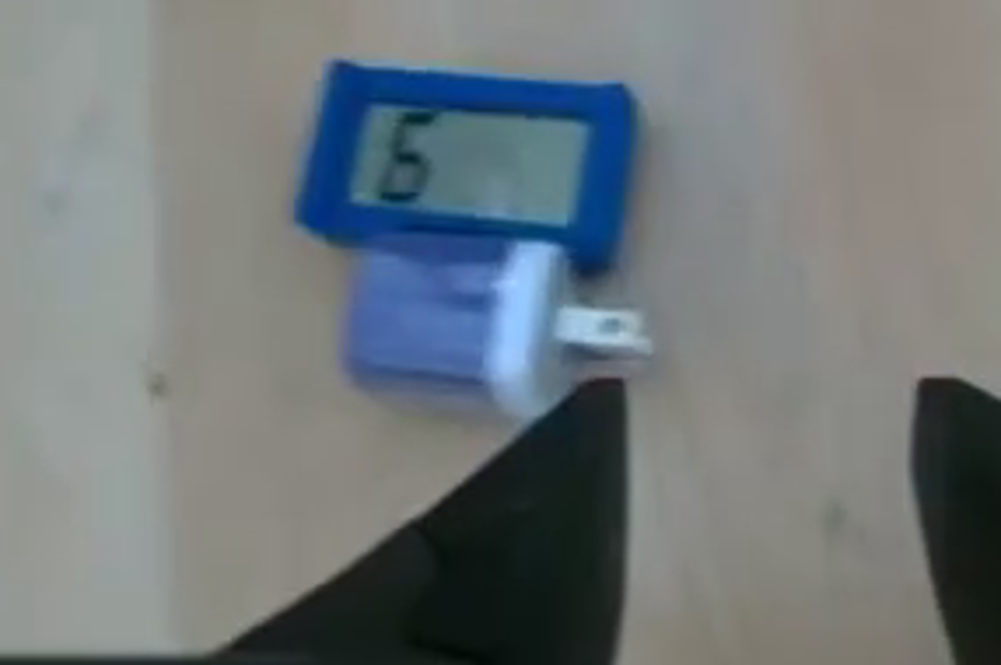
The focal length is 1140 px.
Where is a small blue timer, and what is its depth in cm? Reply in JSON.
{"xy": [491, 155], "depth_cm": 21.9}
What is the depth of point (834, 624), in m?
0.20
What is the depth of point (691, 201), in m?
0.22
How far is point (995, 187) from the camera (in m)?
0.22
